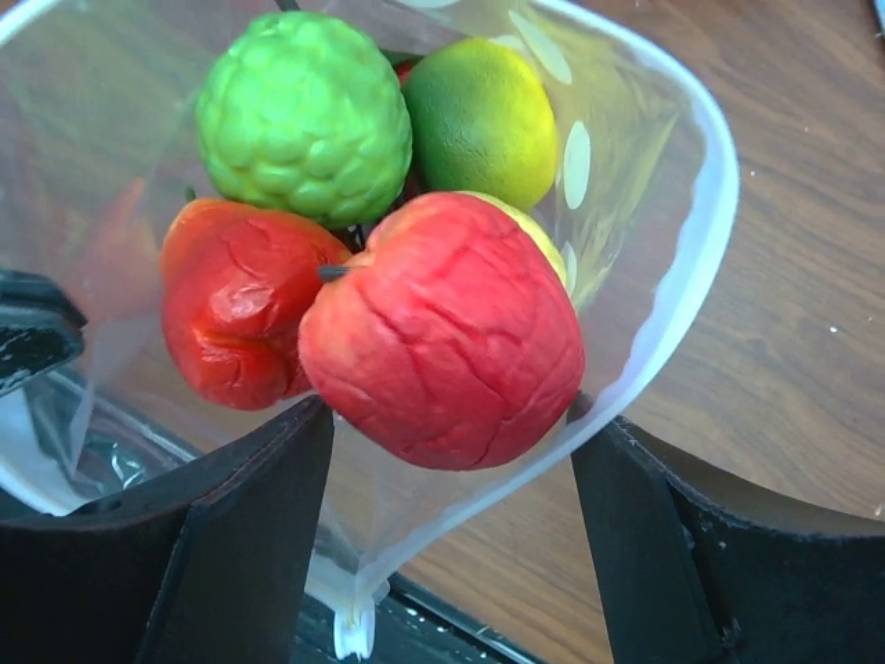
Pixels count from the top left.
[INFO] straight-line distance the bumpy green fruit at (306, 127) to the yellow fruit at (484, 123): 0.063 m
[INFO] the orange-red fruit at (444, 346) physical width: 0.057 m
